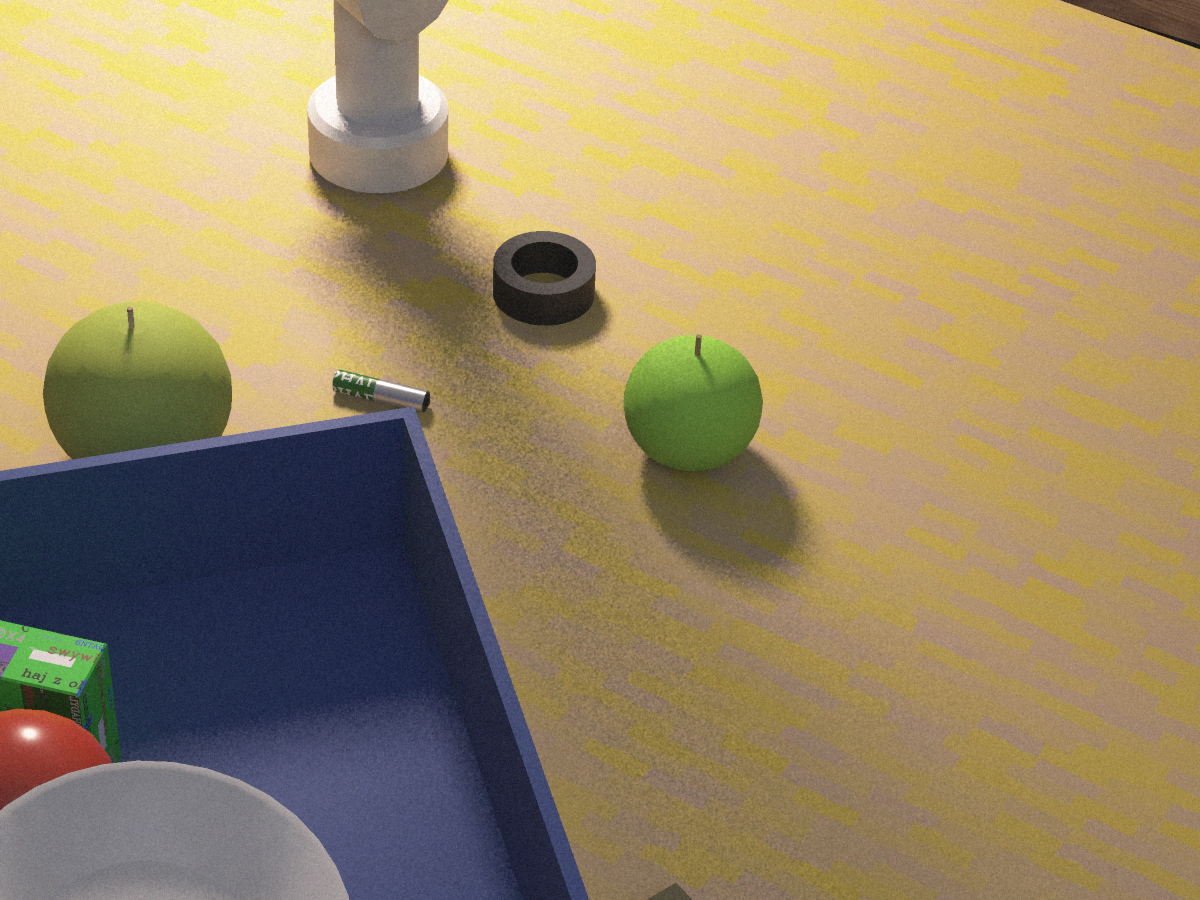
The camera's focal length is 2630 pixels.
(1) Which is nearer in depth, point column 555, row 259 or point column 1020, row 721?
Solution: Point column 1020, row 721.
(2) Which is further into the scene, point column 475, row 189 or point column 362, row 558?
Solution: Point column 475, row 189.
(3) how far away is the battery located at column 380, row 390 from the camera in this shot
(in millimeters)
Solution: Roughly 1194 mm.
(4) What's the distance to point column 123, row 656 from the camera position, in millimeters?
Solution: Roughly 1073 mm.
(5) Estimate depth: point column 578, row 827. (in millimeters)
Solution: Roughly 1021 mm.
